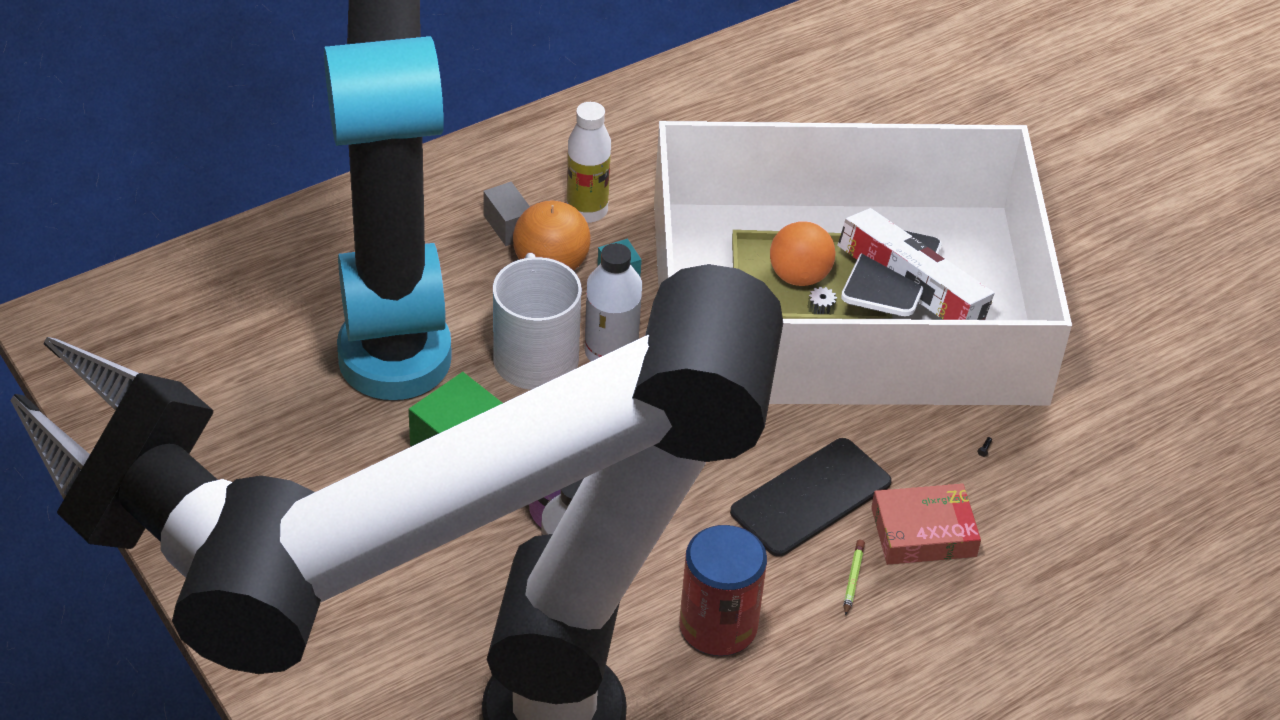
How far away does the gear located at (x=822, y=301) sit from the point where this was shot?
Looks like 2.36 metres.

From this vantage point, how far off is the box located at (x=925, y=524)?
2.16 metres, roughly.

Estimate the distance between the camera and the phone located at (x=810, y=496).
It's roughly 2.20 metres from the lens.

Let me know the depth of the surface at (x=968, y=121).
About 2.61 metres from the camera.

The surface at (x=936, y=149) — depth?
It's 2.44 metres away.

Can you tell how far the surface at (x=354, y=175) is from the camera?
The surface at (x=354, y=175) sits about 2.08 metres away.

